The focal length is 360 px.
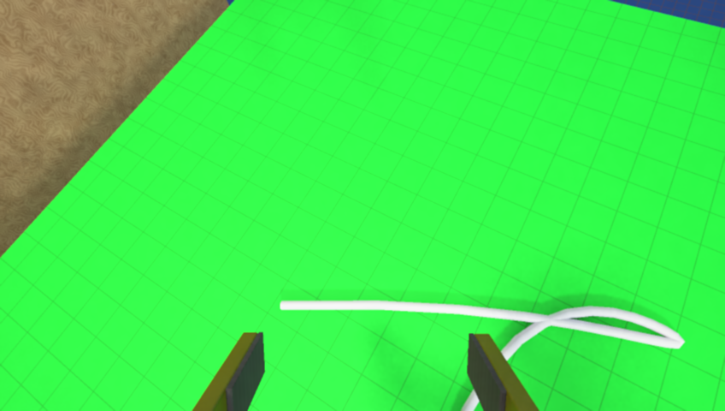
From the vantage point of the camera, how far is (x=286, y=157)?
0.261 meters

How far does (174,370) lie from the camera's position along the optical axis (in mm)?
212

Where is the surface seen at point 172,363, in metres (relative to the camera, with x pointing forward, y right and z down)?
(0.214, -0.113, 0.094)

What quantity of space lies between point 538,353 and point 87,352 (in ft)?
0.872

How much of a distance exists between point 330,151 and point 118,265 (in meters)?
0.163

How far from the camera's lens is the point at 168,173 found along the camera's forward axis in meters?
0.268

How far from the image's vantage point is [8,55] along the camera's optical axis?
37.1 centimetres

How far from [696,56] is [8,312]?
0.501m

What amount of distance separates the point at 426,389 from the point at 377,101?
0.194m

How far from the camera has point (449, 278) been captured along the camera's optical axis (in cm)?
21.4

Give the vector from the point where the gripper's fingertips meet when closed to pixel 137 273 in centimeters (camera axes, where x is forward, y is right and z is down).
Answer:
(12.8, -15.1, 0.0)

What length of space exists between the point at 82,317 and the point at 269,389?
5.33 inches

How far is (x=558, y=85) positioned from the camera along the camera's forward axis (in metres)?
0.257

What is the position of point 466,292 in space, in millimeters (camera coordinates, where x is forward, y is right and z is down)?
(210, 60, 50)

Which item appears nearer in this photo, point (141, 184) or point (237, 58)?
point (141, 184)

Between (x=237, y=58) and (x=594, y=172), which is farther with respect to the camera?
(x=237, y=58)

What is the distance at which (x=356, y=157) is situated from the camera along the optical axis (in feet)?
0.833

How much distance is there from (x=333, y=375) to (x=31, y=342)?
0.197m

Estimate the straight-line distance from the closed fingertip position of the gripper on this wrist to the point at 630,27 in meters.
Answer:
0.310

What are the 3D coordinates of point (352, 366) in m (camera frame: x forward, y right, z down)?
(0.201, -0.005, 0.090)

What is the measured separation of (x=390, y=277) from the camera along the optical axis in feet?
0.716

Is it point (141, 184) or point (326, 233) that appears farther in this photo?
point (141, 184)

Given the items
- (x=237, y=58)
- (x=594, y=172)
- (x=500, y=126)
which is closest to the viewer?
(x=594, y=172)

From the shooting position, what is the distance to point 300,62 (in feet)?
0.971

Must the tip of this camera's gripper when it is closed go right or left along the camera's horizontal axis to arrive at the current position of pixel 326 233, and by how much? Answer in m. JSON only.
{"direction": "left", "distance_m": 0.025}

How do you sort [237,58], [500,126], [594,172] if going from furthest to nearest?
[237,58] → [500,126] → [594,172]
